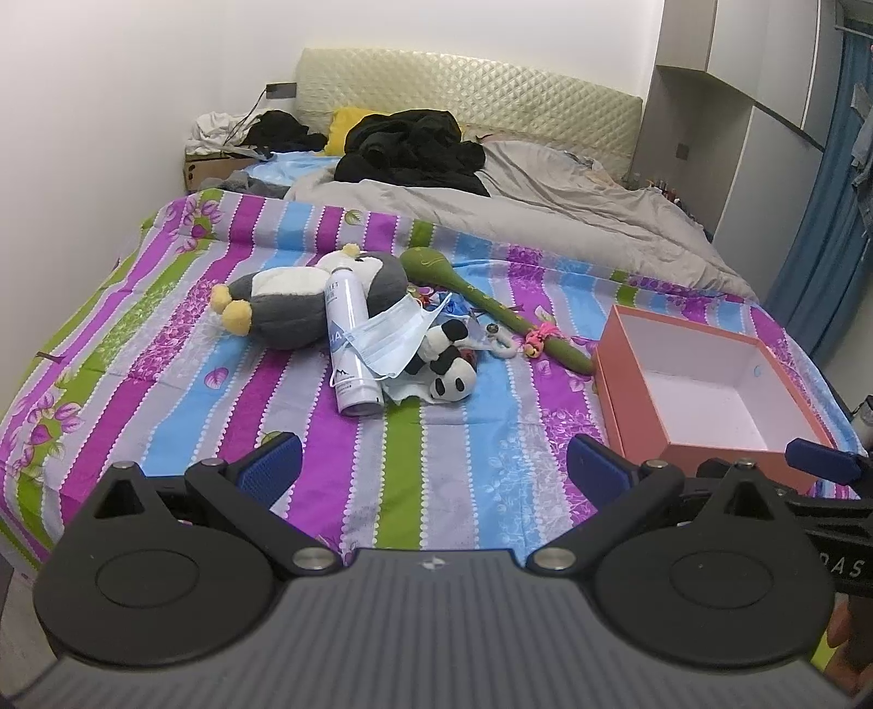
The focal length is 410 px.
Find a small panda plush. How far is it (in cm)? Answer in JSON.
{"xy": [453, 382], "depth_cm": 53.5}
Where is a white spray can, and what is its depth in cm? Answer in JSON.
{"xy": [356, 387], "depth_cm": 50.1}
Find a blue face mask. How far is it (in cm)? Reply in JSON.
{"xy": [389, 338], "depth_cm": 56.3}
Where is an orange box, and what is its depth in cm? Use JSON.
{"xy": [686, 392], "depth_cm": 63.0}
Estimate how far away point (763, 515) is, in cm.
6.3
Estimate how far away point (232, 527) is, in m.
0.07
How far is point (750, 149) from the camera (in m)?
1.45
